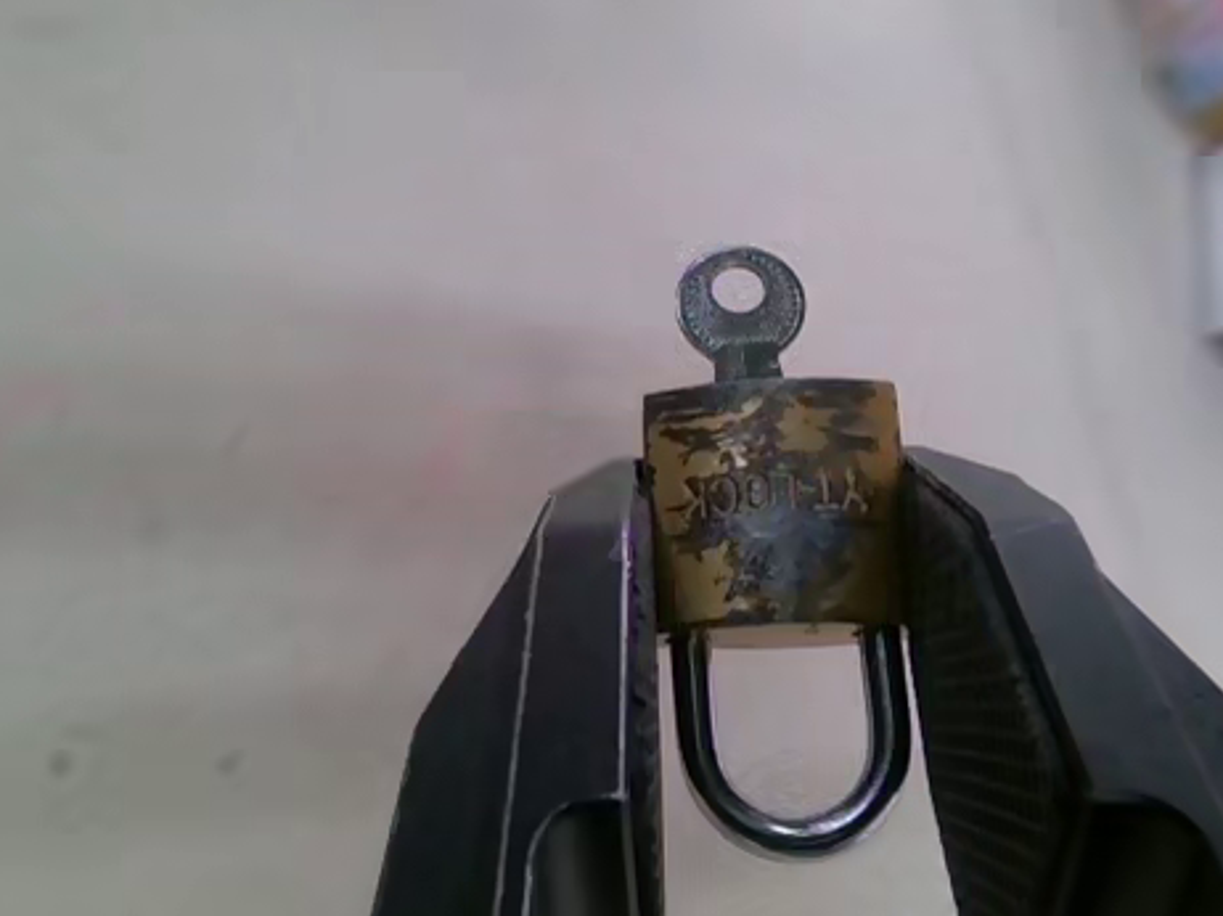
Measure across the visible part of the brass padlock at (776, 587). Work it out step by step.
True size ≈ 5.5 cm
Opposite edges: (766, 254), (784, 852)
Size in pixels = √((784 − 766)² + (852 − 254)²) = 598 px
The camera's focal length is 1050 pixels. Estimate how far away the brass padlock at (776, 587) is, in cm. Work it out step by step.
Depth = focal length × true size / size in pixels = 1050 × 5.5 / 598 = 9.7 cm
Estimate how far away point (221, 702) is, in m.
0.117
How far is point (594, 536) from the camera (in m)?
0.082
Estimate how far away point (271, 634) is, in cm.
12.4
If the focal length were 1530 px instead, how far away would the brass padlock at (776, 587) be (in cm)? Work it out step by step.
Depth = focal length × true size / size in pixels = 1530 × 5.5 / 598 = 14.1 cm
